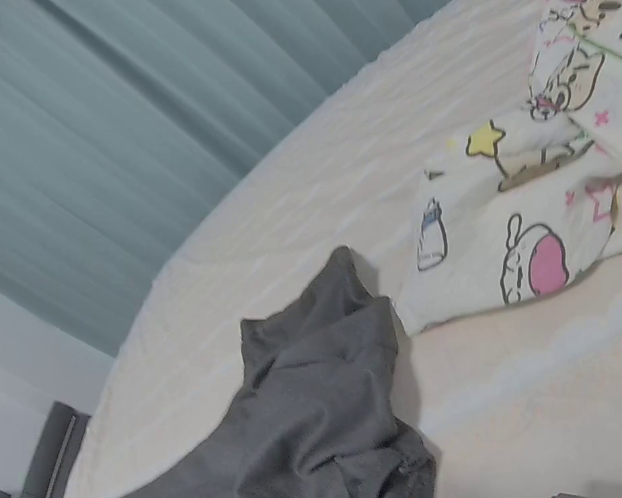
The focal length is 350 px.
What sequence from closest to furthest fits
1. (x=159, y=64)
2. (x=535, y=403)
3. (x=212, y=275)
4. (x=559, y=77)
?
(x=535, y=403) → (x=559, y=77) → (x=212, y=275) → (x=159, y=64)

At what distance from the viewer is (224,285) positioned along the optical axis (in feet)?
1.800

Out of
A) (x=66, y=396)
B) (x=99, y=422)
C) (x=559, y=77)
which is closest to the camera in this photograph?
(x=559, y=77)

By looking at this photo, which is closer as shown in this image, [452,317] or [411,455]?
[411,455]

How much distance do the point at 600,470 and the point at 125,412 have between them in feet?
2.507

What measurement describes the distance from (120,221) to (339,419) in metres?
1.866

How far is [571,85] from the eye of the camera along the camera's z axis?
0.462 ft

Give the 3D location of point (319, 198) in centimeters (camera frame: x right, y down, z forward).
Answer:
(1.0, -6.5, 46.5)

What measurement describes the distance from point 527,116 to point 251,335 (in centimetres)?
25.3

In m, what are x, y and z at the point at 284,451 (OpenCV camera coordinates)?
(-0.019, 0.112, 0.177)

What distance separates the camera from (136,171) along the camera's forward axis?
157.3cm

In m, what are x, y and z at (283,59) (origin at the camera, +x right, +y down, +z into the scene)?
(-0.121, -0.710, 1.291)

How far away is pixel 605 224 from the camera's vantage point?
122 mm

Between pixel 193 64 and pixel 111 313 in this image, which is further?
pixel 111 313

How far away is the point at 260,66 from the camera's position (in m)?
1.310

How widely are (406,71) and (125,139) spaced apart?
1323mm

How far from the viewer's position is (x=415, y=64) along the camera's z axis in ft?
1.954

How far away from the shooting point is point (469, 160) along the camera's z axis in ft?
0.567

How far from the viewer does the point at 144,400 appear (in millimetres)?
548

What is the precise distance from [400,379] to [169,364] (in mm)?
478

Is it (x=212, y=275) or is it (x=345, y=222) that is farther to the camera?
(x=212, y=275)

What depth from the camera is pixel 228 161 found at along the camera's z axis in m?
1.537

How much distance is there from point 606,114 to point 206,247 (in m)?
0.878
